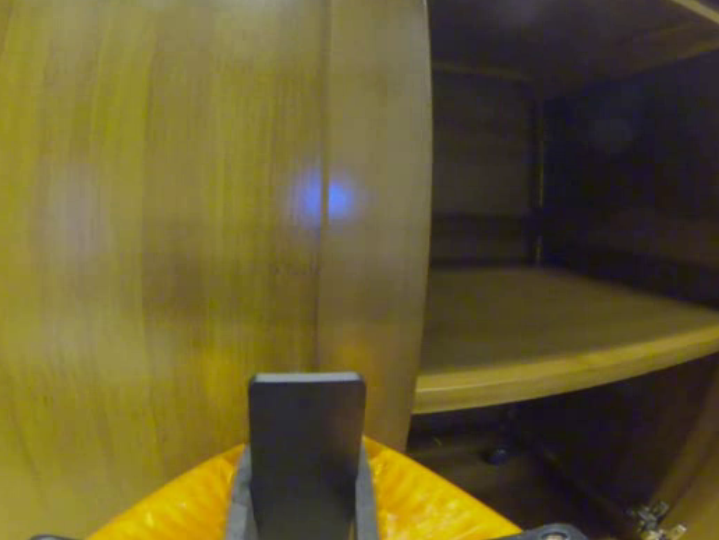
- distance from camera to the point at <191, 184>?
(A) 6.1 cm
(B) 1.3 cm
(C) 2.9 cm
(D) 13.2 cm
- (D) 13.2 cm
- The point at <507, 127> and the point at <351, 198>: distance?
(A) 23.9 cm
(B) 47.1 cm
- (B) 47.1 cm
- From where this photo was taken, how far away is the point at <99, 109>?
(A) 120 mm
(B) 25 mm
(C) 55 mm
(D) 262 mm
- (A) 120 mm
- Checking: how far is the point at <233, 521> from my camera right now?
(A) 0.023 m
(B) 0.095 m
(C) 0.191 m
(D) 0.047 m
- (B) 0.095 m
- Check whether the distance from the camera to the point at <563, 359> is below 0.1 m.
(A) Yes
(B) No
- (B) No
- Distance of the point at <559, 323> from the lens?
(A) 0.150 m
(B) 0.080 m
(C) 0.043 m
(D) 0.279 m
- (D) 0.279 m
